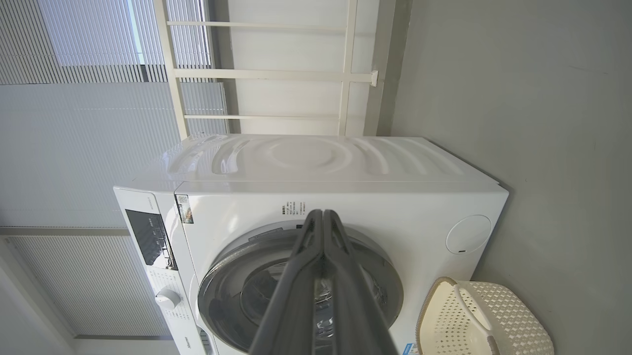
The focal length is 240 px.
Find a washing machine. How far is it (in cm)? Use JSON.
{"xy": [218, 202], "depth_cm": 44.8}
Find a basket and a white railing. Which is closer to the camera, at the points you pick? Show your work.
Basket: pixel (512, 333), depth ≈ 38.1 cm
White railing: pixel (345, 77), depth ≈ 108.7 cm
Compare the depths: 38.1 < 108.7
Closer: basket
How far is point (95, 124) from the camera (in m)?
1.264
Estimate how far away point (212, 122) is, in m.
1.213
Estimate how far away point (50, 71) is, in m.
1.143
